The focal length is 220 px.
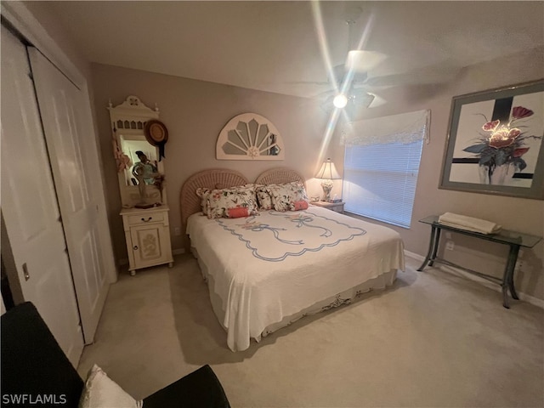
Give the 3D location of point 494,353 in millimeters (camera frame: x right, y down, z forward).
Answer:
(1642, 1102, 1639)

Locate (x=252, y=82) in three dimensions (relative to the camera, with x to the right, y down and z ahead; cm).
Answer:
(-27, -165, 300)

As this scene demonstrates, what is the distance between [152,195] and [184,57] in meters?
1.67

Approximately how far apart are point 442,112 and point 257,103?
2439 mm

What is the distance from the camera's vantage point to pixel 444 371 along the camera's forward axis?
1506mm

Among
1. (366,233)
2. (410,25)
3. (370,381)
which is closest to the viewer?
(370,381)

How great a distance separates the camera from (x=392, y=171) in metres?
3.39

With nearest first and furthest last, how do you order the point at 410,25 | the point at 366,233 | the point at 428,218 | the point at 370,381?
the point at 370,381, the point at 410,25, the point at 366,233, the point at 428,218

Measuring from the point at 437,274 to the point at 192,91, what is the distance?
3.89 meters

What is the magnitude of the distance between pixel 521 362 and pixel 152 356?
2619mm

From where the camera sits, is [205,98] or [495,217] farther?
[205,98]

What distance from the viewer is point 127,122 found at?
267 centimetres

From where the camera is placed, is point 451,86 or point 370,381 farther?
point 451,86

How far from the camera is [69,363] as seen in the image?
0.85 m

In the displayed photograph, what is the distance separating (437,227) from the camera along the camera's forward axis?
257 cm

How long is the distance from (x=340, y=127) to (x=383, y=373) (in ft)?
12.1

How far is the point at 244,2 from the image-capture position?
1.49 meters

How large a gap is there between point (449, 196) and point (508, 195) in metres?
0.53

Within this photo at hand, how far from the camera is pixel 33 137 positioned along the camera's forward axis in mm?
1261

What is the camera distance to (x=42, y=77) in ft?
4.43

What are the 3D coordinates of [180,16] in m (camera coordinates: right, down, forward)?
(-0.68, -1.40, 1.65)

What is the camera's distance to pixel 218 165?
3.30 meters

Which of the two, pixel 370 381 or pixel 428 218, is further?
pixel 428 218
